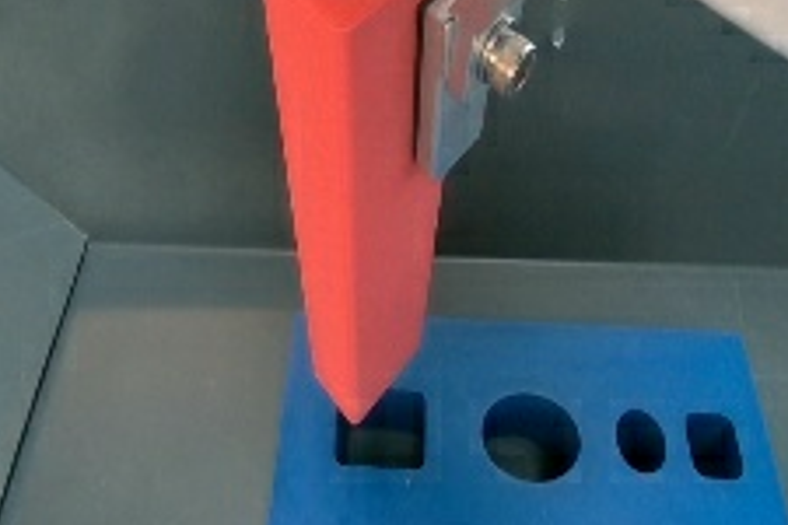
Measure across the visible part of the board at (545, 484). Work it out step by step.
Real size ≈ 22.7 cm
Edges: (274, 484), (779, 484)
Size in pixels = 779 − 274 = 505 px
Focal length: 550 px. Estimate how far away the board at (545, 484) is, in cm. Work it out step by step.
Depth = focal length × real size ÷ size in pixels = 550 × 22.7 ÷ 505 = 24.7 cm
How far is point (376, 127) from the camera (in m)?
0.13
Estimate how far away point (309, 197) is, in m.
0.15
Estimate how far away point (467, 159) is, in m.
0.32
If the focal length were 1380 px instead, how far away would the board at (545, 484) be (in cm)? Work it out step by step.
Depth = focal length × real size ÷ size in pixels = 1380 × 22.7 ÷ 505 = 62.0 cm
